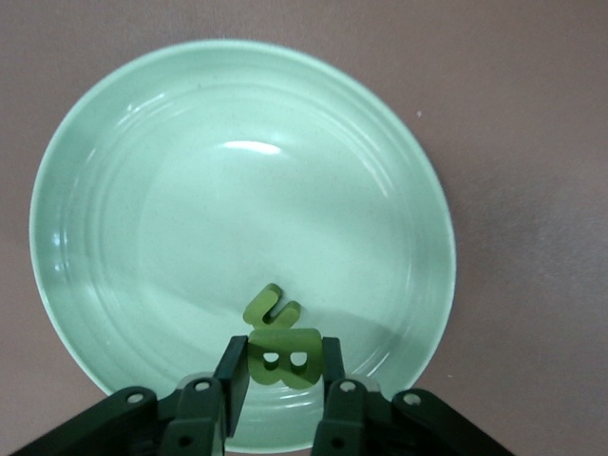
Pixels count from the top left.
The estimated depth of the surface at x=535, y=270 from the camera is 18.1 centimeters.
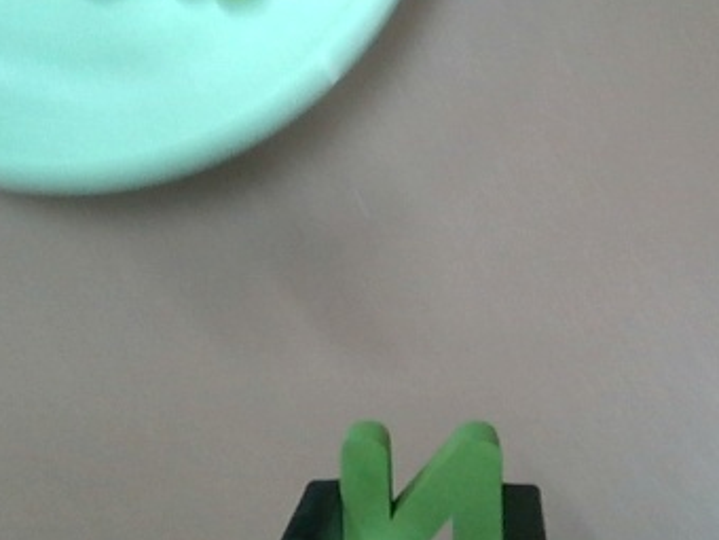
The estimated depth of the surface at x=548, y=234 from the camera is 23.4 centimeters.
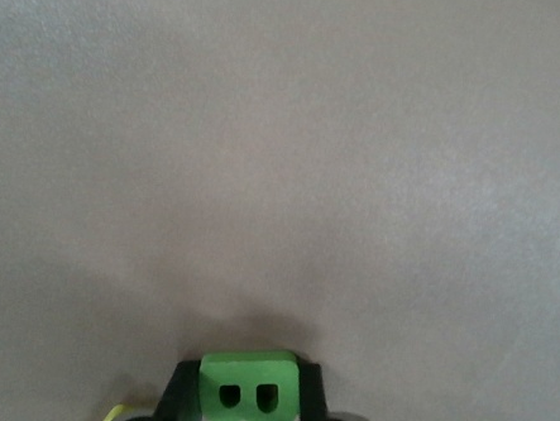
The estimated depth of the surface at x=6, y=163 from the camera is 14.1 centimeters.
